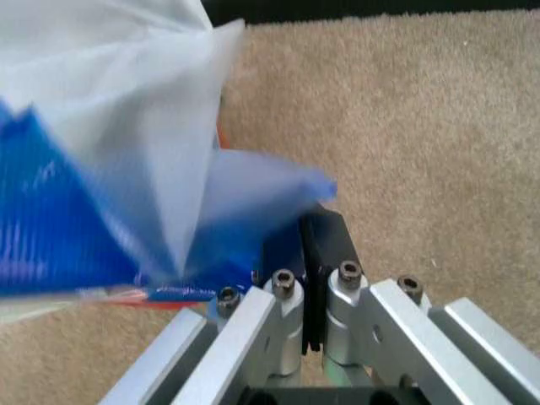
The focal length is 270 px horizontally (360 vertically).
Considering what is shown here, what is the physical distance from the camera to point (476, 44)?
1.212 ft

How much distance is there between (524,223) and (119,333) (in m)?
0.483

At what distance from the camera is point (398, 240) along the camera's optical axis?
31.2 cm

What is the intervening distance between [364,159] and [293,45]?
188 mm

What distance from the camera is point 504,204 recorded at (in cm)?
29.9

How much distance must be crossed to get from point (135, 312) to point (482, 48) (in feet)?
1.745

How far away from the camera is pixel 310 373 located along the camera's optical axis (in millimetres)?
296

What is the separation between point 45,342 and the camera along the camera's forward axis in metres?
0.369

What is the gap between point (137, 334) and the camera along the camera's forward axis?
347 millimetres

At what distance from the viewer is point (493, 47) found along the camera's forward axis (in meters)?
0.362

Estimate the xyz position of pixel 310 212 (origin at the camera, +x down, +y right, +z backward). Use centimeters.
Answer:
(0.3, 1.9, -12.1)

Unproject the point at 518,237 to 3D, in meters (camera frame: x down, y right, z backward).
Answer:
(0.028, 0.266, -0.287)

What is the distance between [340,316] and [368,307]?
0.037 ft

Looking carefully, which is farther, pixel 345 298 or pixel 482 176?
pixel 482 176

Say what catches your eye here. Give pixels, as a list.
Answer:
- bag [126,127]

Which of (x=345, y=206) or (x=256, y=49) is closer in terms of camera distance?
(x=345, y=206)

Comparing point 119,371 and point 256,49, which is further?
point 256,49

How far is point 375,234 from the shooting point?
32.0 cm
